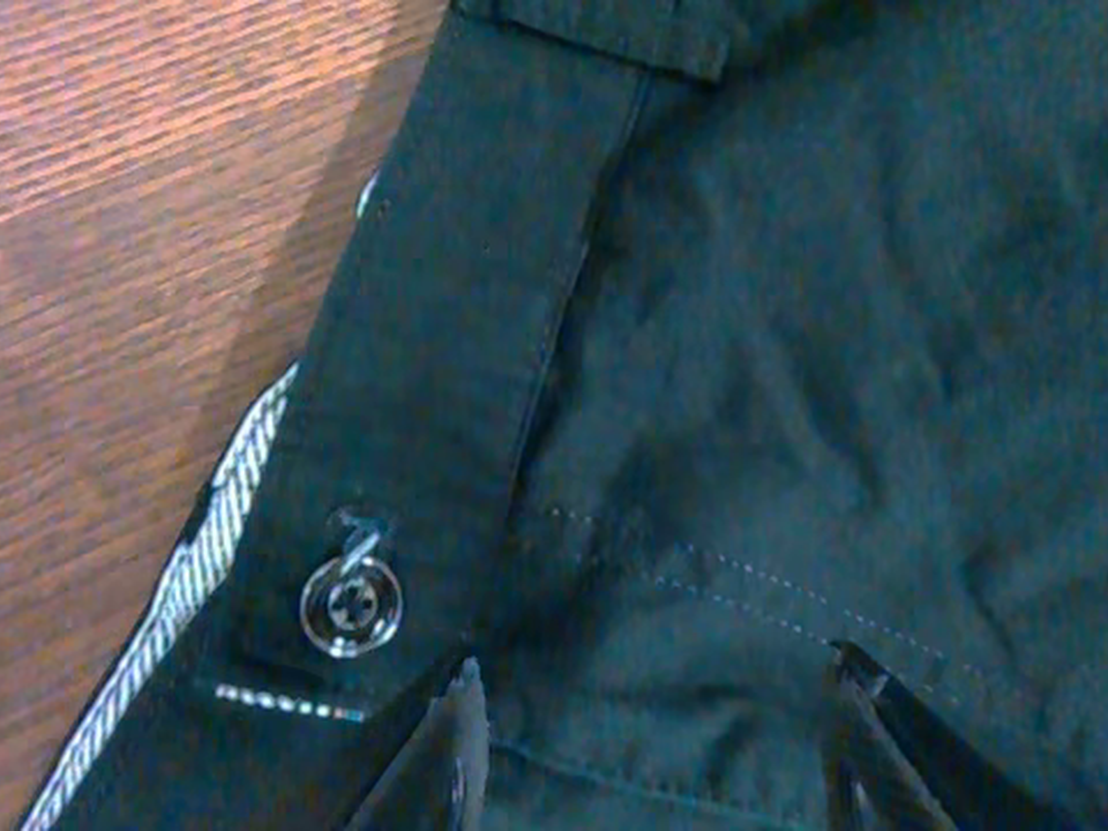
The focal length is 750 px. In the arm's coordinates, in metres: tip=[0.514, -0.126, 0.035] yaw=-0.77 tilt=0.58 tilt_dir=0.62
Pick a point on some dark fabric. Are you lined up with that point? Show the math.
Dark fabric: pixel (936, 405)
Spot straight below the gripper: (623, 624)
Offset right in the picture ≈ 0.064 m
Offset up in the picture ≈ 0.043 m
Picture right, in the arm's axes = (cos(yaw), sin(yaw)) = (cos(-0.77), sin(-0.77)) = (0.718, -0.696)
Picture up, in the arm's axes = (-sin(yaw), cos(yaw)) = (0.696, 0.718)
Move = offset right * picture right + offset up * picture up = 0.064 * (0.718, -0.696) + 0.043 * (0.696, 0.718) = (0.076, -0.014) m
Target = tip + move = (0.514, -0.126) + (0.076, -0.014) = (0.590, -0.140) m
Distance to move = sqrt(0.076^2 + (-0.014)^2) = 0.077 m
Lined up (within 0.02 m)? 0.077 >= 0.02, so no
